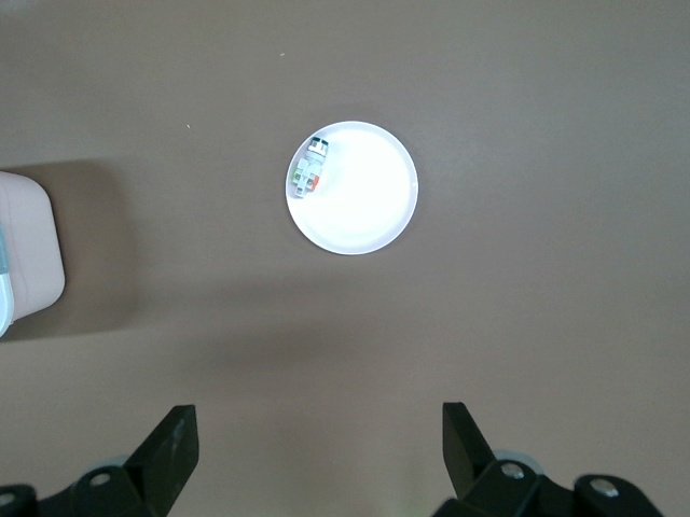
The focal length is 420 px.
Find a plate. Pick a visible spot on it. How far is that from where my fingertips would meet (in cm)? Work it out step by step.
Where the fingertips would meet: pixel (320, 411), depth: about 16.4 cm
Plate: pixel (360, 205), depth: about 59.8 cm
Forward = object depth - fingertip depth = 59.8 - 16.4 = 43.4 cm
Right of the fingertips: about 3.0 cm
Down from the fingertips: about -13.9 cm
Distance = sqrt(forward^2 + right^2 + down^2) = sqrt(43.4^2 + 3.0^2 + (-13.9)^2) = 45.7 cm
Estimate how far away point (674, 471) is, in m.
0.634
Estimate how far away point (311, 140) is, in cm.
56.9
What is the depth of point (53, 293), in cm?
58.5
